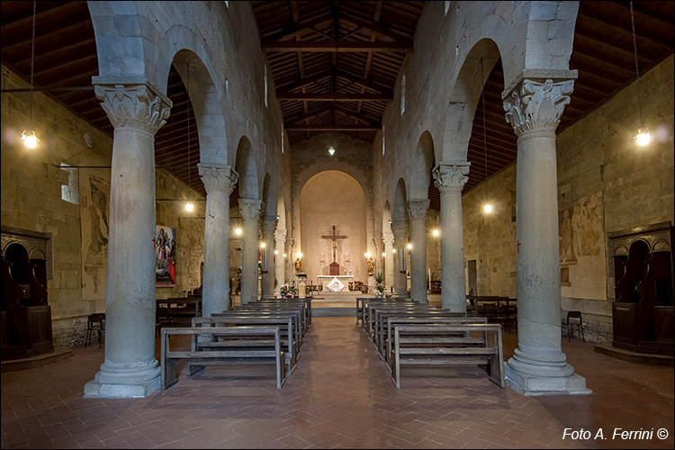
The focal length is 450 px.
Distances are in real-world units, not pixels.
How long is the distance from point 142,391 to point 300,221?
24.3 metres

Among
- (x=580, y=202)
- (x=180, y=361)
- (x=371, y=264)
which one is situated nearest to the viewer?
(x=180, y=361)

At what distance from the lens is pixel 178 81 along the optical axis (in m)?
12.3

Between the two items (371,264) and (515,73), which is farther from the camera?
(371,264)

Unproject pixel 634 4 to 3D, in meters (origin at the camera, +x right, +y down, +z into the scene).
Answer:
(5.05, -3.74, 7.61)

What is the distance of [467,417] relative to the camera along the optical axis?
197 inches

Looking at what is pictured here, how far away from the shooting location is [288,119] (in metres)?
25.3

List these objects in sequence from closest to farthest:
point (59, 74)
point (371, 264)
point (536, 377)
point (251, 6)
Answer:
1. point (536, 377)
2. point (59, 74)
3. point (251, 6)
4. point (371, 264)

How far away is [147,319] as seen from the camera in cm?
611

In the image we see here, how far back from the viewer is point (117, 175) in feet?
20.0

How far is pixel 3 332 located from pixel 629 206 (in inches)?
511

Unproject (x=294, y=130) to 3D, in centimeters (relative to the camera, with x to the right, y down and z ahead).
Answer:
(-243, -541, 2552)

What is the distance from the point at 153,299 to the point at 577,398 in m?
5.74

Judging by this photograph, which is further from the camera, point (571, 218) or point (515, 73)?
point (571, 218)

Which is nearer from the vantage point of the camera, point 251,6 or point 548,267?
point 548,267

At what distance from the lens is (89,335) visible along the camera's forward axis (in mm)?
11219

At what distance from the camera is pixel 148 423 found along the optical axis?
4.84 meters

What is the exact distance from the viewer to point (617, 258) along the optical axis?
985 centimetres

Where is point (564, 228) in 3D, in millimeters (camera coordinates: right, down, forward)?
(6246, 87, 12312)

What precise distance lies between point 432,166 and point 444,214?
5398 millimetres

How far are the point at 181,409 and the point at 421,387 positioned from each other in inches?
125

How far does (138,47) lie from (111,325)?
373 cm

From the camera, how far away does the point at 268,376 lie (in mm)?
6938
